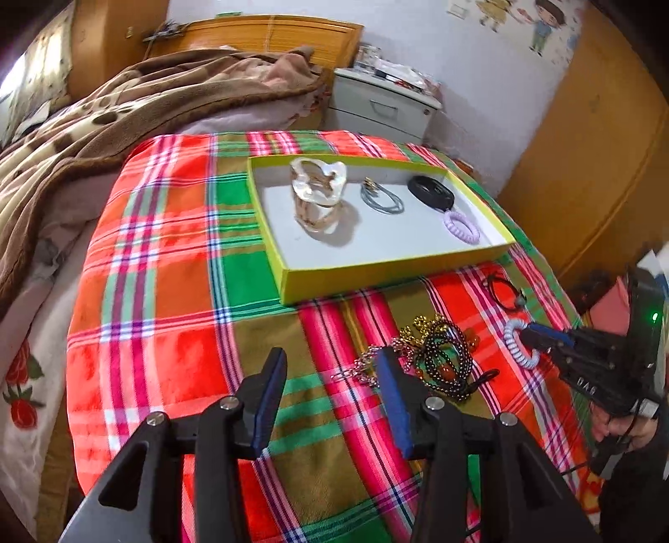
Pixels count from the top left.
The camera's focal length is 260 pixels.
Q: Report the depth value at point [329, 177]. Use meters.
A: around 0.222 m
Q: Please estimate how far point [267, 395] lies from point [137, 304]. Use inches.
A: around 4.9 in
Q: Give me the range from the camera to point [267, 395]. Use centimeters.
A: around 8.3 cm
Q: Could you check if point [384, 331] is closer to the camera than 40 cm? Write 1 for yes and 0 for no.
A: 1
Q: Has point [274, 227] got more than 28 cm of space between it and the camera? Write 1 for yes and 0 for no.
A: 0
